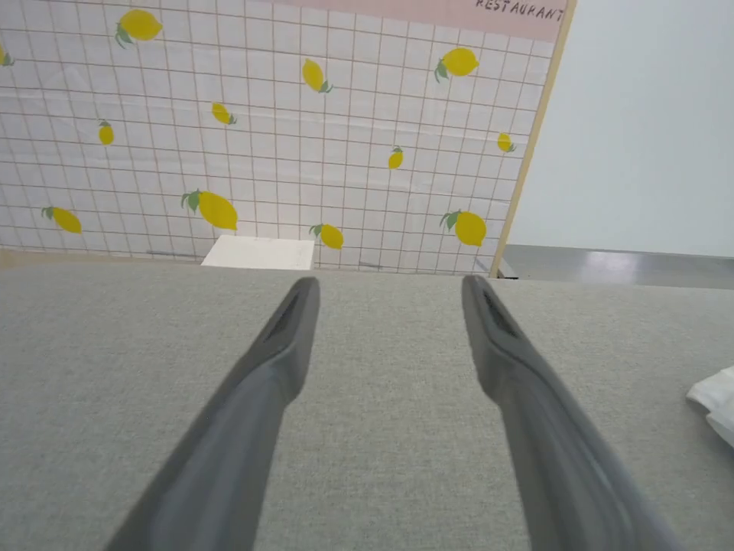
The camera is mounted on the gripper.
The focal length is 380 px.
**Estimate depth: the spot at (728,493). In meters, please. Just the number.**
0.210

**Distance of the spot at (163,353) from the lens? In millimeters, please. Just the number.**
277

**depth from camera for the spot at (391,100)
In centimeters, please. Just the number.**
75.7

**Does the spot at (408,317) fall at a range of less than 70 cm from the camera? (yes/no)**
yes

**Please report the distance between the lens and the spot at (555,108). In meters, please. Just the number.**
0.930

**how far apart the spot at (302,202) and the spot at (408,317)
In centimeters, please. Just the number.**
60.1

